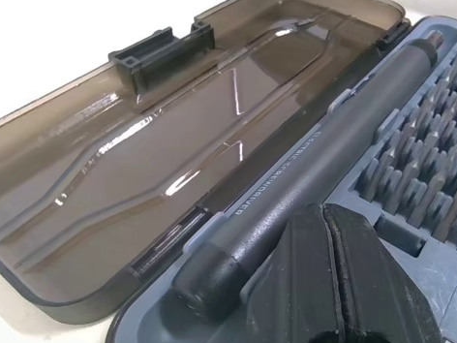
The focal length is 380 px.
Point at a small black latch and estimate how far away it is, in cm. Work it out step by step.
Position in the image: (148, 61)
Endpoints: (122, 76), (205, 23)
Apparent size = sqrt((205 - 122)^2 + (76 - 23)^2) = 98 px
True size: about 4.8 cm
Distance from the camera = focal length * true size / apparent size = 380 * 4.8 / 98 = 18.6 cm
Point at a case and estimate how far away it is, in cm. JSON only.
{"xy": [104, 179], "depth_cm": 13.7}
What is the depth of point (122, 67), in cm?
17.0
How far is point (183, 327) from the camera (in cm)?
9.3
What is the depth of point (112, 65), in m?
0.173
